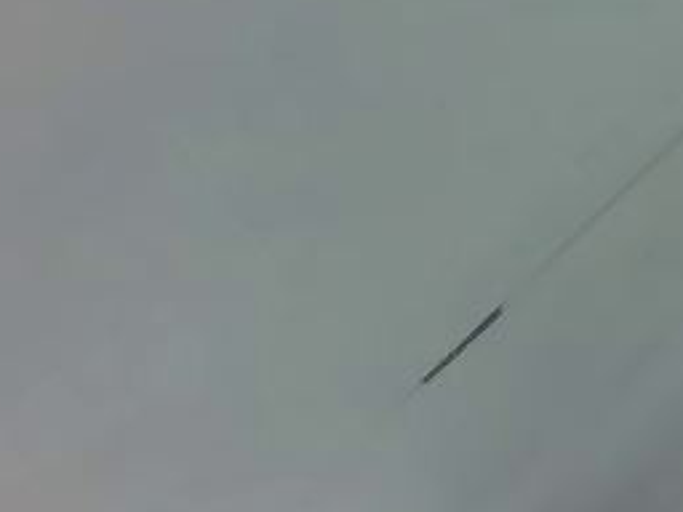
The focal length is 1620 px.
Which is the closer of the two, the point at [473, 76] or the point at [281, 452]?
The point at [473, 76].
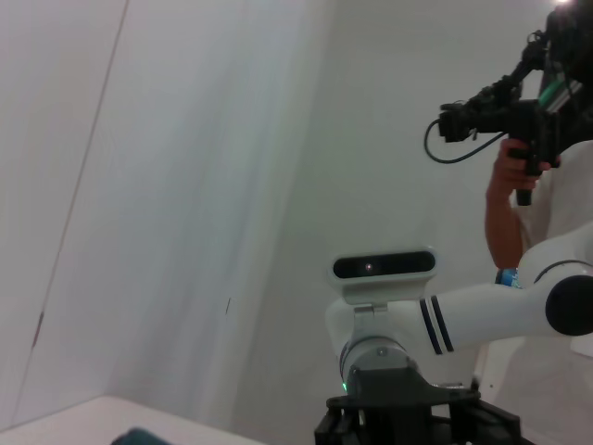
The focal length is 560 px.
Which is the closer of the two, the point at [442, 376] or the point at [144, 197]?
The point at [144, 197].
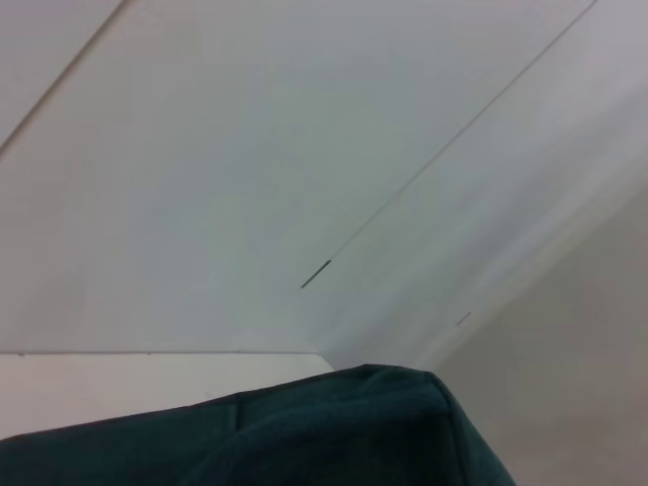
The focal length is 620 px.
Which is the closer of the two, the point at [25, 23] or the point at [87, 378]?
The point at [25, 23].
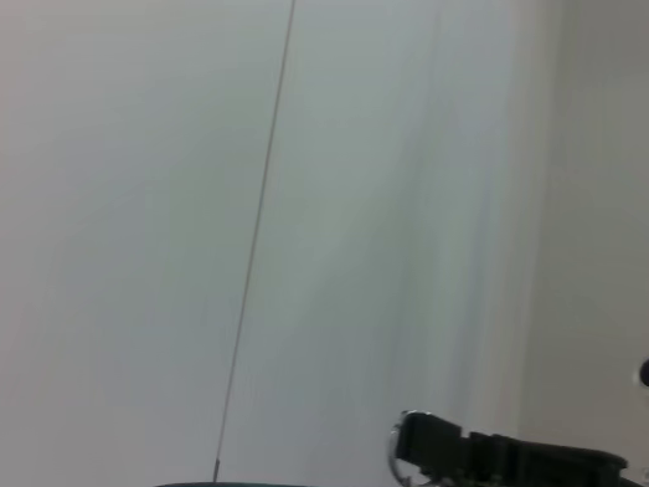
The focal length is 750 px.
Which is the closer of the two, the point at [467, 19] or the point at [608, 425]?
The point at [467, 19].
